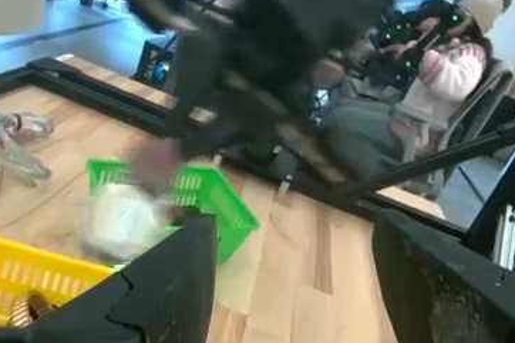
**Question:** Which direction and how far sideways to align the fingertips with the green plastic slatted basket near (x=204, y=190)?
**Answer:** left by 0.076 metres

**Question:** if the hand moves 0.6 metres straight ahead, does it still fall short of the green plastic slatted basket near (x=204, y=190)
True or false?
**Answer:** false

